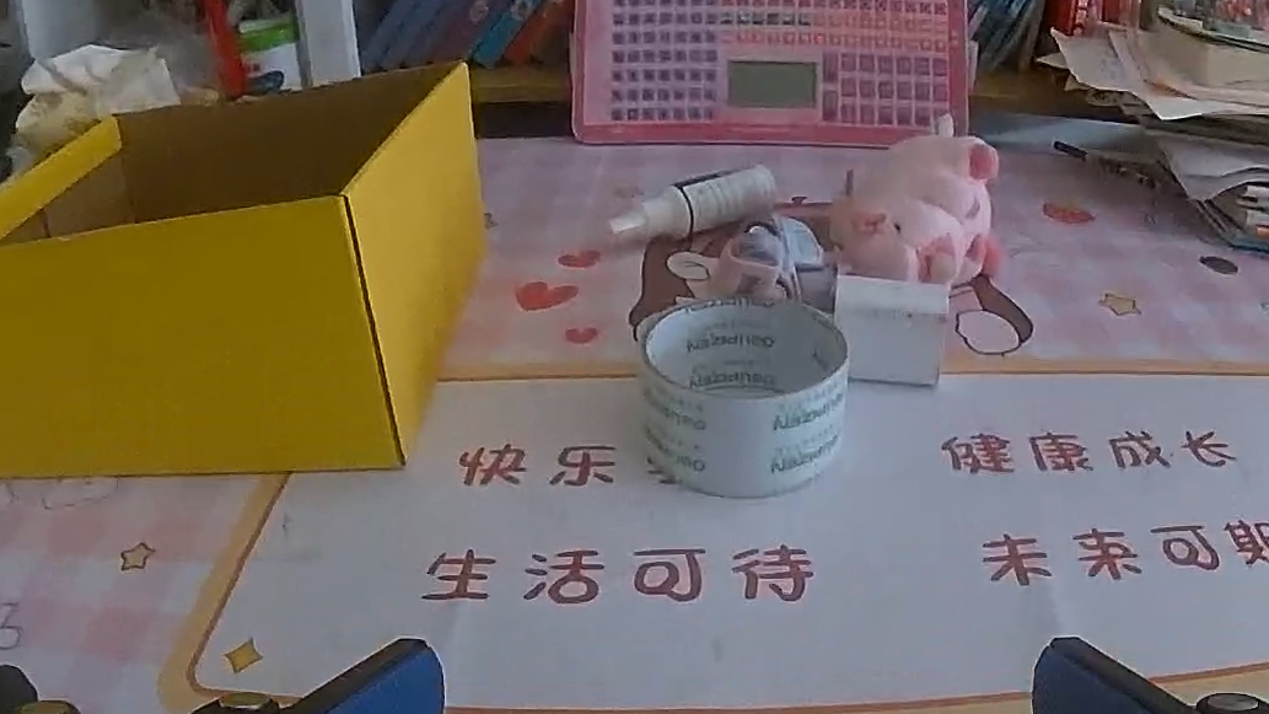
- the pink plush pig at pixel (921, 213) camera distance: 0.46 meters
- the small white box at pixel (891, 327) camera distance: 0.40 meters
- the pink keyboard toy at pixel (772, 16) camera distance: 0.69 meters
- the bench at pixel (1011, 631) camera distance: 0.30 meters
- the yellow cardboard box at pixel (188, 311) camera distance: 0.31 meters
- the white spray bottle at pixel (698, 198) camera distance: 0.54 meters
